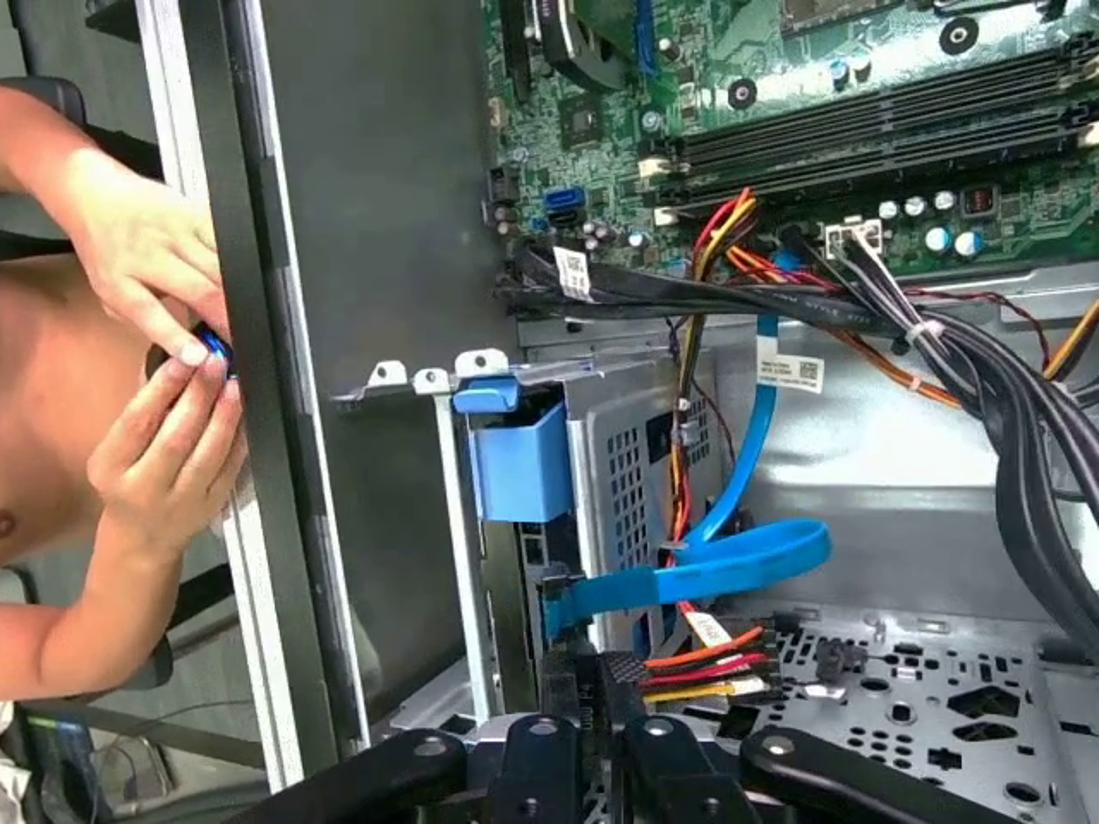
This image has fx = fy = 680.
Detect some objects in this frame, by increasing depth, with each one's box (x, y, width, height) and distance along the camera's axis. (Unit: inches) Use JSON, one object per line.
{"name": "black cable bundle", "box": [843, 242, 256, 414], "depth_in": 7.0}
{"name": "black cable bundle", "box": [496, 245, 400, 91], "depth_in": 9.3}
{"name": "green motherboard", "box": [483, 0, 616, 276], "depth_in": 12.2}

